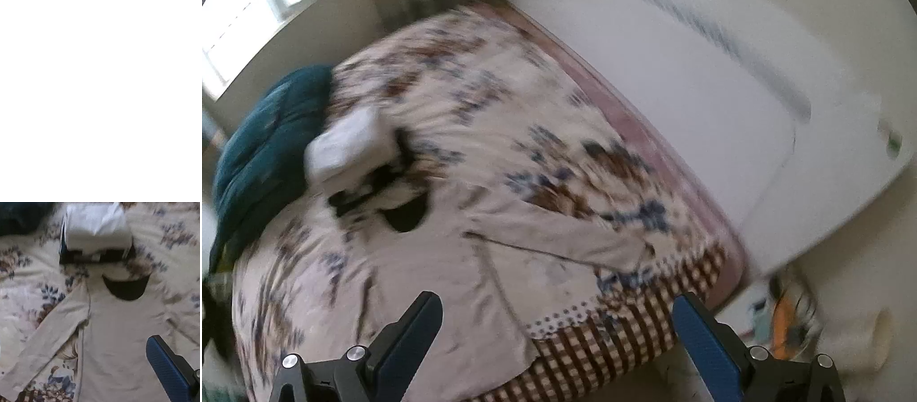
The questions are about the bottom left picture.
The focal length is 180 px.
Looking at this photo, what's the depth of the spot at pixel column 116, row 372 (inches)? about 21.4 inches
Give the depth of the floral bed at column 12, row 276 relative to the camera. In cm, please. about 68.9 centimeters
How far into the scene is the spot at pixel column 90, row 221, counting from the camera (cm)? about 63.0 centimeters
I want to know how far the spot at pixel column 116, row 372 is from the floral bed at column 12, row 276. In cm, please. about 55.9 centimeters
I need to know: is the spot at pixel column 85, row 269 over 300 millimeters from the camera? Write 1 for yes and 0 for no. 1
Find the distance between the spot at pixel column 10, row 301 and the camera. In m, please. about 0.641 meters
